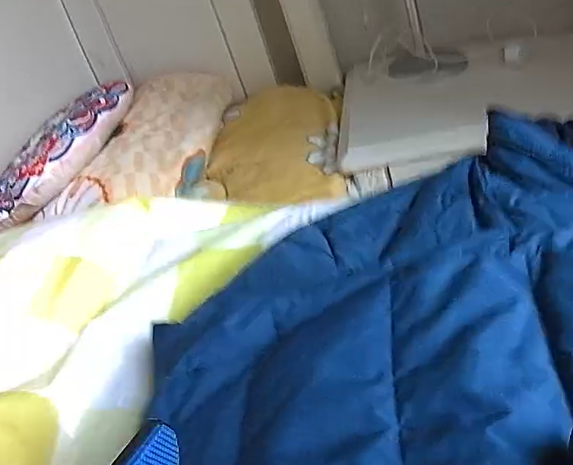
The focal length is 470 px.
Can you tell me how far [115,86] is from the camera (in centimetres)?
84.5

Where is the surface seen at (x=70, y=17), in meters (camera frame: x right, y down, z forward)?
(-0.489, -0.476, 0.880)

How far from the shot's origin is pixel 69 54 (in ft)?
3.069

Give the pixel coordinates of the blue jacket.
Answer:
[523,360]

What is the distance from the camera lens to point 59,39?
36.03 inches

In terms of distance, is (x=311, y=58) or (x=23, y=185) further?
(x=311, y=58)

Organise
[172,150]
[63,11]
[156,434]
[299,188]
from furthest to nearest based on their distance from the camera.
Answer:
[63,11], [172,150], [299,188], [156,434]

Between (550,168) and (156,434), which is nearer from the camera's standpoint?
(156,434)

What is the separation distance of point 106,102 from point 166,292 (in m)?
0.627

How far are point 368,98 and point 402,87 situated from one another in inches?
2.39

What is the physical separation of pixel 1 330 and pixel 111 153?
0.527 m

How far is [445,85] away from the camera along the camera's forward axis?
72.7 centimetres

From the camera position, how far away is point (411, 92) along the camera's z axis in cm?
74.2

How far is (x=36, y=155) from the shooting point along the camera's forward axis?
72.4 cm

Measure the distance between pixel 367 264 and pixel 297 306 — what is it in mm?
41

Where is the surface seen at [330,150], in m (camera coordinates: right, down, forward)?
(0.065, -0.124, 0.708)

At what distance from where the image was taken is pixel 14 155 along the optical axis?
1.106m

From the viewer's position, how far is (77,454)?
0.216m
